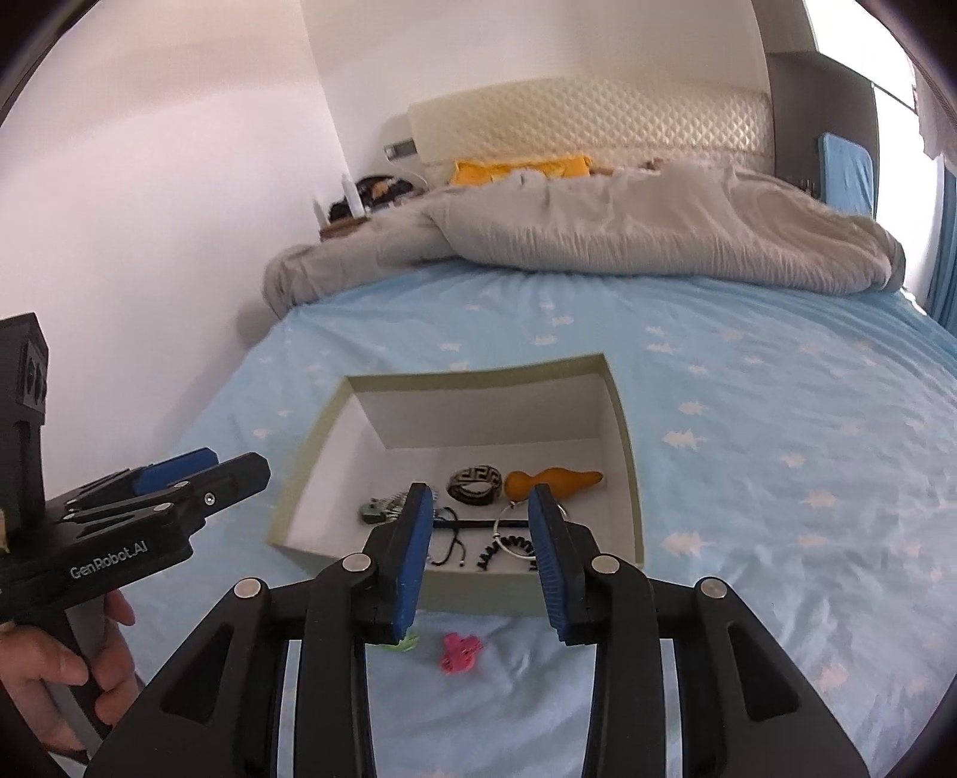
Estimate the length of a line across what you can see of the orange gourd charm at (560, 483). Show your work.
True size ≈ 8.2 cm
Endpoints: (504, 485), (597, 483)
Apparent size = √((597 - 504)² + (485 - 483)²) = 93 px
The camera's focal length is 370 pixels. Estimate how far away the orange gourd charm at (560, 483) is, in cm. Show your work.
Distance = focal length · true size / apparent size = 370 · 8.2 / 93 = 32.6 cm
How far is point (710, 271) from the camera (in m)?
0.512
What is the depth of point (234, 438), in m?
0.483
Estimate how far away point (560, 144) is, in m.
1.294
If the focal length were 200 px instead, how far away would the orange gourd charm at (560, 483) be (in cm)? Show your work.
Distance = focal length · true size / apparent size = 200 · 8.2 / 93 = 17.6 cm
